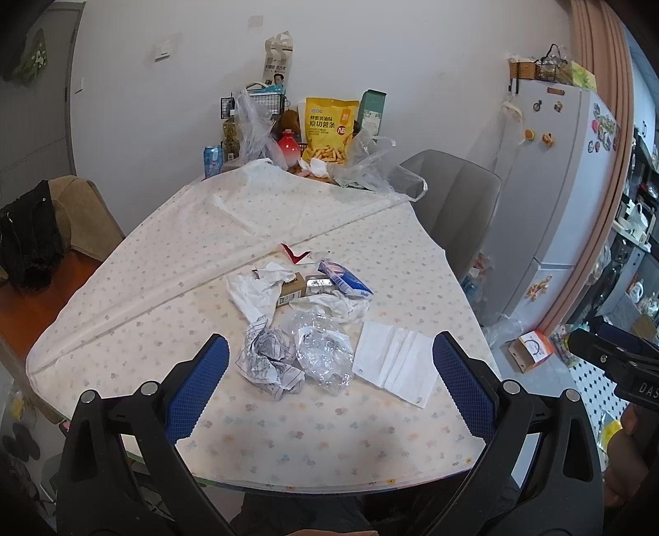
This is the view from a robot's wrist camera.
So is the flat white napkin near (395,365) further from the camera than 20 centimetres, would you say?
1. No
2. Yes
2
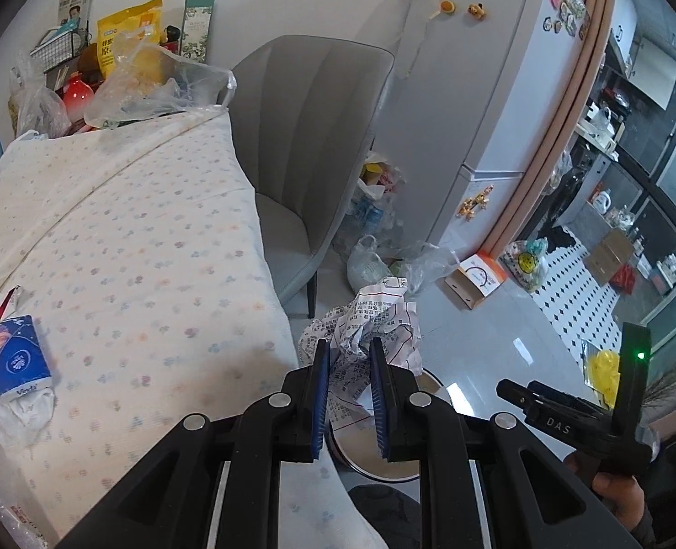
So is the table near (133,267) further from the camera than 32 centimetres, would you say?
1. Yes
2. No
2
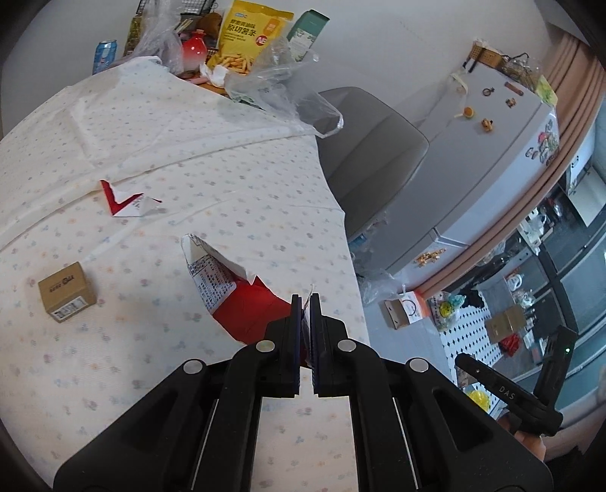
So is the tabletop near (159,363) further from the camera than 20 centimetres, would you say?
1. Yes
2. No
2
